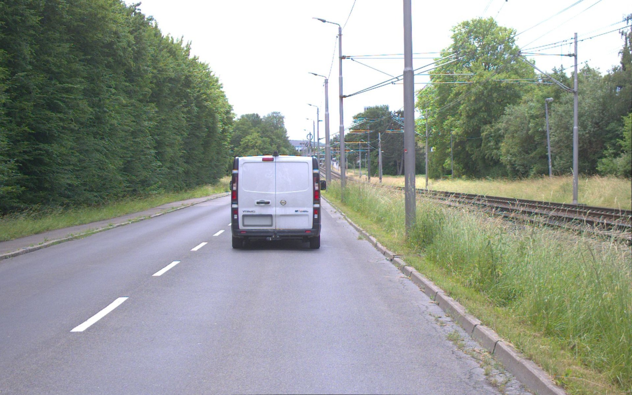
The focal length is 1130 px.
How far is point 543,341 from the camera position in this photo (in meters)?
9.68

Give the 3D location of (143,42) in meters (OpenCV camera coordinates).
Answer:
(-9.44, -8.31, 62.58)

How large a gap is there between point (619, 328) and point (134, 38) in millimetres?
49260

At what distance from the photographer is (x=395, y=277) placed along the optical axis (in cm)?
1649

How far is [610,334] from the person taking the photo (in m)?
9.19

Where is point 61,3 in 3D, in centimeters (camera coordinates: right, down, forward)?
(-904, -678, 4038)

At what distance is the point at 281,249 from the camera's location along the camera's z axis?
22363mm

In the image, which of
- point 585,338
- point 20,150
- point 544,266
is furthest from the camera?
point 20,150

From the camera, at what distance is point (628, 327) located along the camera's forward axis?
329 inches

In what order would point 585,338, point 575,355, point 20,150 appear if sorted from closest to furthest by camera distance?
point 575,355 → point 585,338 → point 20,150

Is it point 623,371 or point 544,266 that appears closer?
point 623,371

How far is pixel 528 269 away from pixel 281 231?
31.7 feet

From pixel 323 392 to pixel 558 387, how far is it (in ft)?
5.31

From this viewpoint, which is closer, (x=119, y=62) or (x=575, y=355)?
(x=575, y=355)

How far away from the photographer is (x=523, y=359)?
8.90m

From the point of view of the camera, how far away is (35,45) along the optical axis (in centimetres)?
3754

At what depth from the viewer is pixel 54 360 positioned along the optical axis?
29.6ft

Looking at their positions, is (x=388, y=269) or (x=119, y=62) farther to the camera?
(x=119, y=62)

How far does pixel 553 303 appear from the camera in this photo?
10.8m

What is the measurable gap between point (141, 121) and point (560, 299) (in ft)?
174

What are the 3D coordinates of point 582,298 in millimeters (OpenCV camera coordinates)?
(2394, 930, 10038)

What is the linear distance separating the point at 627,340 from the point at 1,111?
89.9ft

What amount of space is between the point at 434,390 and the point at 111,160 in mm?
46420
